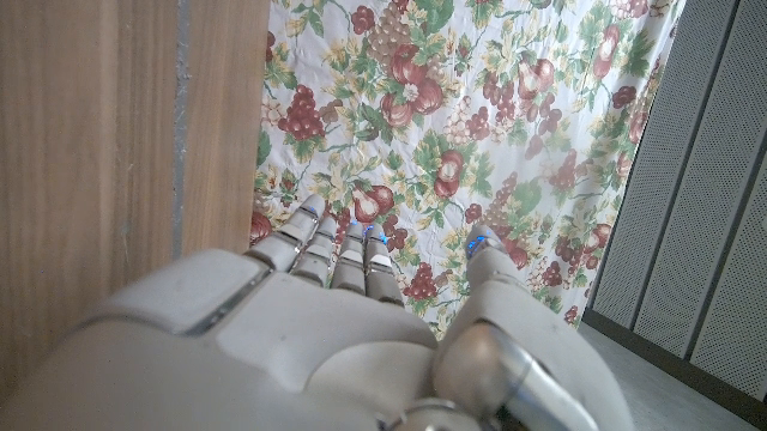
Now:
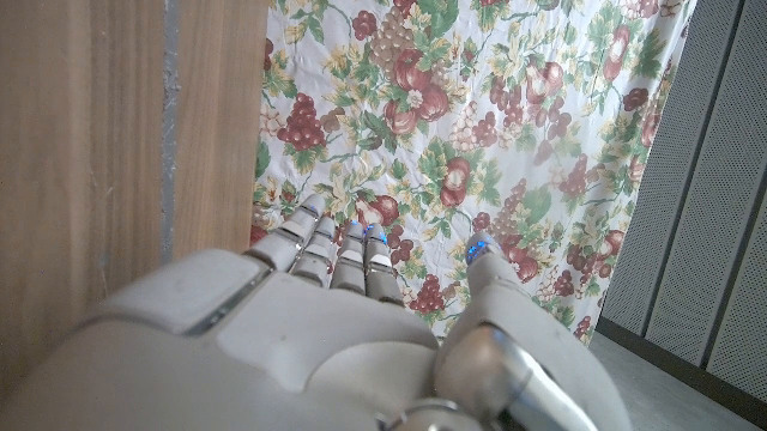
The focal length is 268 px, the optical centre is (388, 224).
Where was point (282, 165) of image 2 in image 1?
[282, 154]
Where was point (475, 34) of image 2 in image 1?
[469, 30]
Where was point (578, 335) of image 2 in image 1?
[565, 324]
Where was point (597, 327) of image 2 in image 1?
[584, 317]
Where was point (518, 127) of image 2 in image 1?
[510, 122]
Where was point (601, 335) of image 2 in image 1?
[589, 327]
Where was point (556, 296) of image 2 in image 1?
[545, 286]
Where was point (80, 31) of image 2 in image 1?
[110, 25]
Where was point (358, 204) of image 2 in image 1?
[355, 193]
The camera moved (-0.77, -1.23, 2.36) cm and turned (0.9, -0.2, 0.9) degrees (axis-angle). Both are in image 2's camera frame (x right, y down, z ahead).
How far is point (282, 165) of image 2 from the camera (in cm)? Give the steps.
Match in image 1: (282, 154)
Lens distortion: small
With the camera's turn undone = (282, 154) rotated by (-0.9, 0.2, -0.9) degrees = (282, 160)
Shift in y = 160 − 165 = -5 px, too small to triangulate
Estimated depth ≈ 48.9 cm
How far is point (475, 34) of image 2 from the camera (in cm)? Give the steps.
Match in image 1: (469, 30)
Lens distortion: small, but non-square pixels can throw off triangulation
Estimated depth ≈ 50.2 cm
